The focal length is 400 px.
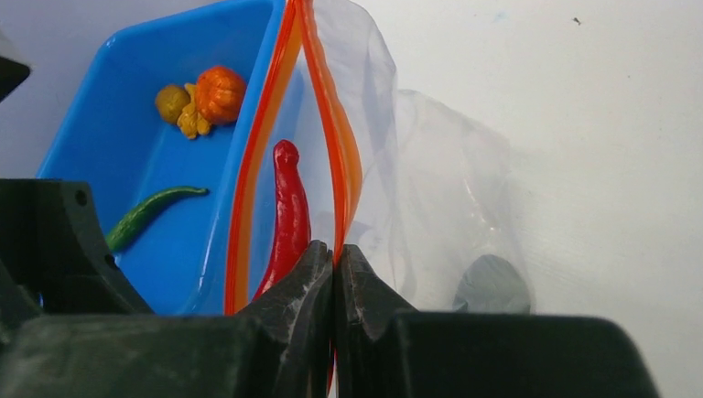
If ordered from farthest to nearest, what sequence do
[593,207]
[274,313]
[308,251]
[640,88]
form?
[640,88]
[593,207]
[308,251]
[274,313]

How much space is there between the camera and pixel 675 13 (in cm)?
40.8

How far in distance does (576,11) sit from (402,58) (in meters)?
0.199

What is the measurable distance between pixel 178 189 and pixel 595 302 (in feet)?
1.581

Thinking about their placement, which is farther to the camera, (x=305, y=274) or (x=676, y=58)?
(x=676, y=58)

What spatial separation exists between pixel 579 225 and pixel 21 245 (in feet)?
1.282

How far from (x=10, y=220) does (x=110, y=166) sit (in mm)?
441

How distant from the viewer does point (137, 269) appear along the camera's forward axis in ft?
1.681

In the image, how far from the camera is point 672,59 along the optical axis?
1.275ft

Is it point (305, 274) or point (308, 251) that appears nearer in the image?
point (305, 274)

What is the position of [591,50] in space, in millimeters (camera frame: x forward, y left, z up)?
(422, -253, 156)

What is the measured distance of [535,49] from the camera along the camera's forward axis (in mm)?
445

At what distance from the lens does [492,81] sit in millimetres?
448

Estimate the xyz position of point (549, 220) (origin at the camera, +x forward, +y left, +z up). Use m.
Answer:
(0.364, -0.181, -0.019)

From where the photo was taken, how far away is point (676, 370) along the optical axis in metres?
0.289

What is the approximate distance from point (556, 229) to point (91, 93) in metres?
0.587

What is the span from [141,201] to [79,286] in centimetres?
39.6

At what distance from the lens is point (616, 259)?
0.332m

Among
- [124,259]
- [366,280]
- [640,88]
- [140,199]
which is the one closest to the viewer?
[366,280]

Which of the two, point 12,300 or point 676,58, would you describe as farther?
point 676,58

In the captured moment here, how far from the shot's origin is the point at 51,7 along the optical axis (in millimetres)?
522

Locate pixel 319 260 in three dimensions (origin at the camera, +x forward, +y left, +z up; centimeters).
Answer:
(12.5, 1.0, -1.9)

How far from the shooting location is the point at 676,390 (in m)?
0.285
